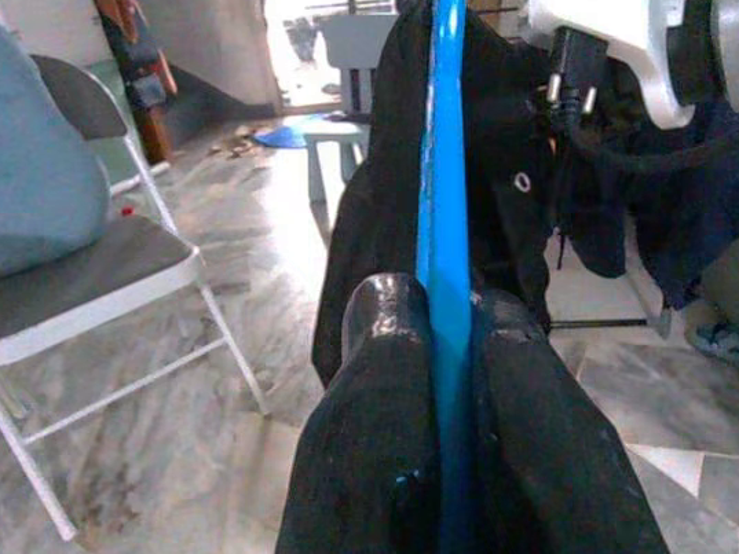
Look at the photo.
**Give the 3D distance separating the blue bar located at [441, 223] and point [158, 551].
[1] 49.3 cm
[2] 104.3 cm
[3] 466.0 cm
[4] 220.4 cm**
2

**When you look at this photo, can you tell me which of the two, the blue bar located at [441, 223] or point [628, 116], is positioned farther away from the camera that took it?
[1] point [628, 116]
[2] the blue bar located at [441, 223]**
1

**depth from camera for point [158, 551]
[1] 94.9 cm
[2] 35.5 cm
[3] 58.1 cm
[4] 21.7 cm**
1

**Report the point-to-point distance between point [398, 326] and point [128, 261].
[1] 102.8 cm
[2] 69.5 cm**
1

